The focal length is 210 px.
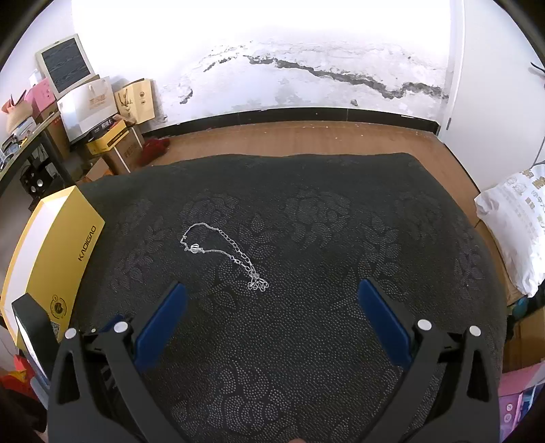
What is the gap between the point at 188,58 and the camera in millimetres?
1011

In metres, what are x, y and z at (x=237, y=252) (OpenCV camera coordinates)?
(-0.045, 0.036, 0.256)

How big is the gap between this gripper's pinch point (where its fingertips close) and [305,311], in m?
0.098

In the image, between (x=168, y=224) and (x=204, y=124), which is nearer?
(x=168, y=224)

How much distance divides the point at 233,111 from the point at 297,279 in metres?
1.475

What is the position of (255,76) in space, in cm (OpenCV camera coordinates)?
(-12.1, -98.2, 114.3)

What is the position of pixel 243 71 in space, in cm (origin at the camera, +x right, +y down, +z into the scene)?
(-20.6, -101.4, 111.3)

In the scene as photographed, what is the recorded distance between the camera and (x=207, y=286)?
0.760 ft

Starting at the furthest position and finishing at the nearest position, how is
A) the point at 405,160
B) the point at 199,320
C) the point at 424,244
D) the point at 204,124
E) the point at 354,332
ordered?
1. the point at 204,124
2. the point at 405,160
3. the point at 424,244
4. the point at 199,320
5. the point at 354,332

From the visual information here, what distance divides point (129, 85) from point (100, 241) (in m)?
1.421

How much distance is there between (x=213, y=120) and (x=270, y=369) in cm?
161.9

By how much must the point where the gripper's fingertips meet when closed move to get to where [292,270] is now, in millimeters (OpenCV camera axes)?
(19, 17, 105)

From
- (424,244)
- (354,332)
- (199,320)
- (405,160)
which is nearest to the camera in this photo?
(354,332)

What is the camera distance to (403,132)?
1236 millimetres

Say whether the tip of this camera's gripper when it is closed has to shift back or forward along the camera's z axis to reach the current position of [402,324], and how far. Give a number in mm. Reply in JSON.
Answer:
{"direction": "back", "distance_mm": 63}

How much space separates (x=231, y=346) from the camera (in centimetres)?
18.7

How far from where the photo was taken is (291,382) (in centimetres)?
15.8

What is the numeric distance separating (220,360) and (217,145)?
1.339 meters

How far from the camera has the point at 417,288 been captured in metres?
0.196

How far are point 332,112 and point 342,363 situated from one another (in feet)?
4.933

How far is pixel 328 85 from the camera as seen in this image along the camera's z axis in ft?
3.784

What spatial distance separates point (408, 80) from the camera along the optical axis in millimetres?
984

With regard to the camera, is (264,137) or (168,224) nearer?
(168,224)

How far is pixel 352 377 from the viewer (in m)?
0.152

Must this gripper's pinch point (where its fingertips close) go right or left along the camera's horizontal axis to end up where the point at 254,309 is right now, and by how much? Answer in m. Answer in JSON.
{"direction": "left", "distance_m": 0.021}

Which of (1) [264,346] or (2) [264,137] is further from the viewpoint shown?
(2) [264,137]

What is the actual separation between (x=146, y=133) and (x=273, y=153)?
4.032ft
